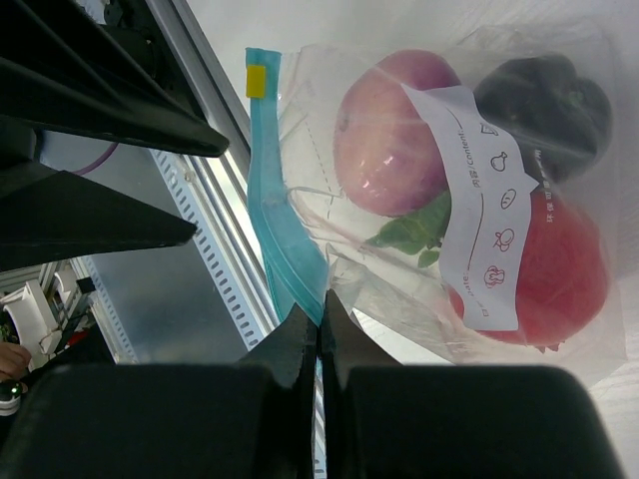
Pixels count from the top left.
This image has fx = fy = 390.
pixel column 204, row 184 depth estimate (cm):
42.5
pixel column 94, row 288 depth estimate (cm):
72.6
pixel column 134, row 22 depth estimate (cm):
42.0
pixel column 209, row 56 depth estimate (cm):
37.5
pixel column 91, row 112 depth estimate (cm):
11.9
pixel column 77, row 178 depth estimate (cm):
16.8
